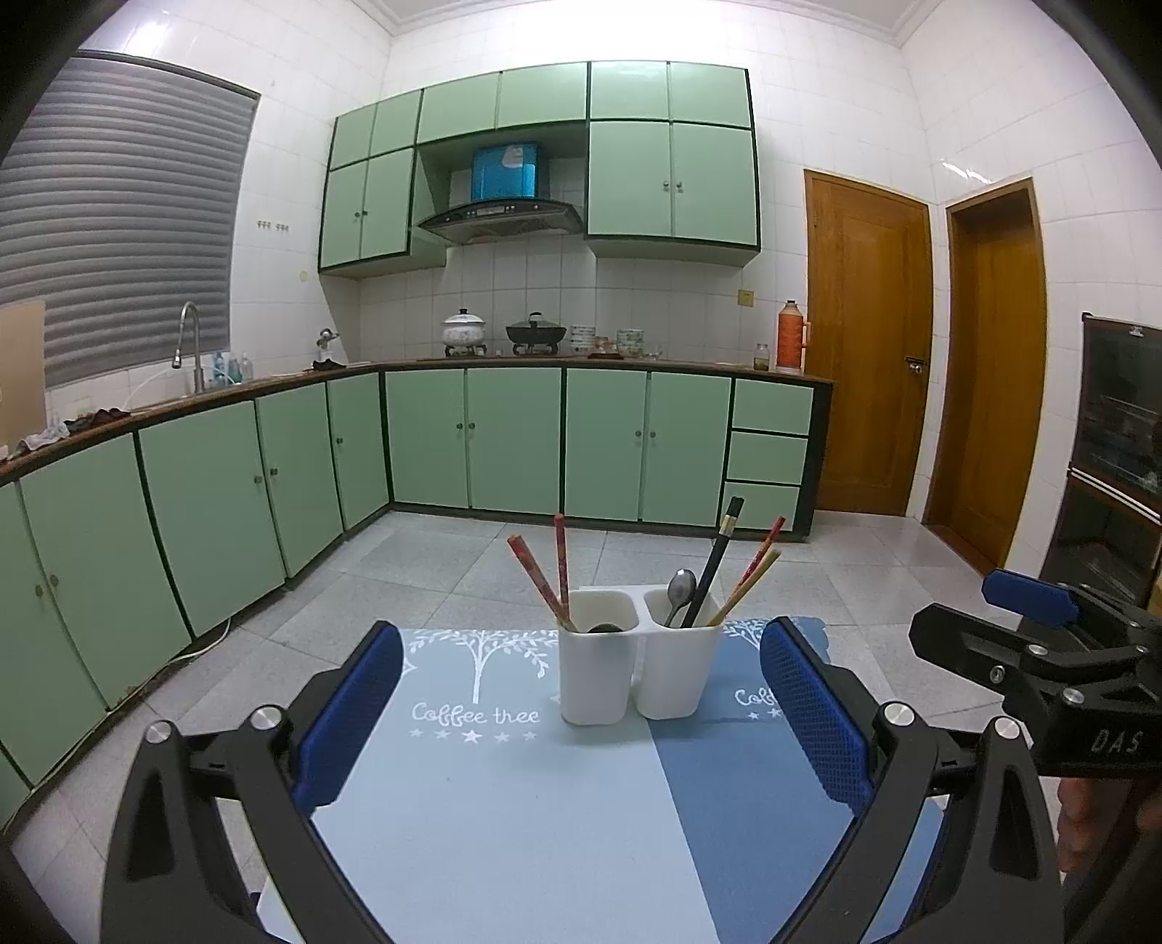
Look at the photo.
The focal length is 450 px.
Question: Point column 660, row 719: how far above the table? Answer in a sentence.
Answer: Its height is 0.0 centimetres.

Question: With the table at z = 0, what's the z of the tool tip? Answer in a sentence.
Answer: The tips are 27.1 centimetres up.

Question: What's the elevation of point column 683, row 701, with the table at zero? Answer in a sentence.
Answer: It's 2.6 centimetres up.

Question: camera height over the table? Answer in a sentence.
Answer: It's 34.8 centimetres up.

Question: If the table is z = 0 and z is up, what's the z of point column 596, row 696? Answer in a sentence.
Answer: Its height is 4.4 centimetres.

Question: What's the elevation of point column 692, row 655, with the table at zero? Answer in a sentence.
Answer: Its height is 9.0 centimetres.

